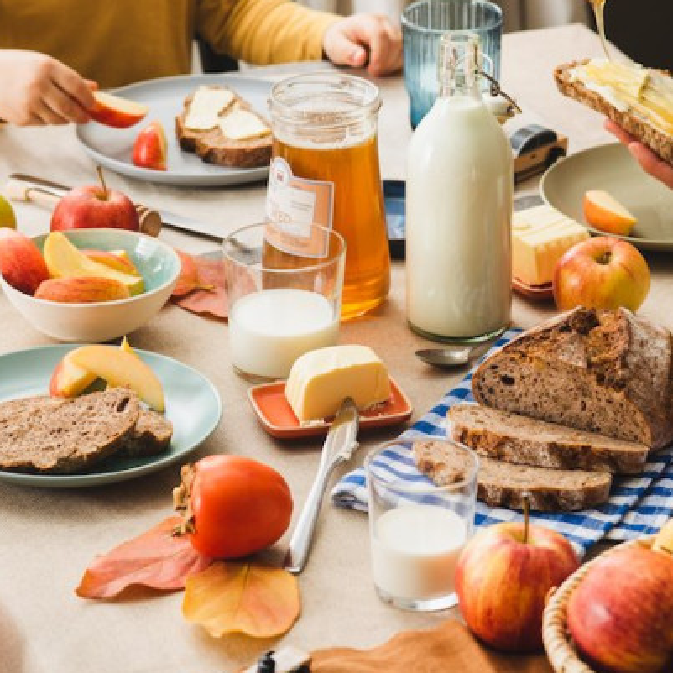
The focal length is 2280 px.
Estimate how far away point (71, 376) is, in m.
1.77
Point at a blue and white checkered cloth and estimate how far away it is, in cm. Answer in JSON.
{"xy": [660, 477], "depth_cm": 169.1}
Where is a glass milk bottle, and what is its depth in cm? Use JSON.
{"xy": [457, 207], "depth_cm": 184.8}
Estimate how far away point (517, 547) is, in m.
1.49
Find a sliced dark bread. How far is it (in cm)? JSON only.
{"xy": [596, 376], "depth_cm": 170.7}
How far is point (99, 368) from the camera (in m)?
1.78
